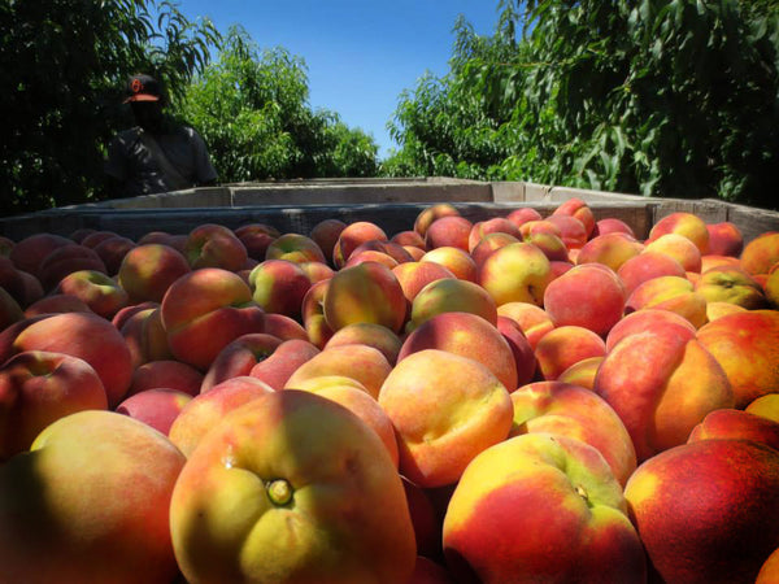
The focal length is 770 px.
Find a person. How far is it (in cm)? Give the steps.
Location: (155, 148)
Endpoints: (131, 77), (169, 191)
Span in pixels = √((169 − 131)² + (191 − 77)²) = 120 px
True span ≈ 57.0 cm
Distance from the camera = focal length × true span ÷ span in pixels = 770 × 57.0 ÷ 120 = 365.8 cm
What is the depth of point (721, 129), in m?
3.619
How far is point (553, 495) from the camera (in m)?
1.375
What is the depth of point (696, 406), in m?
1.527
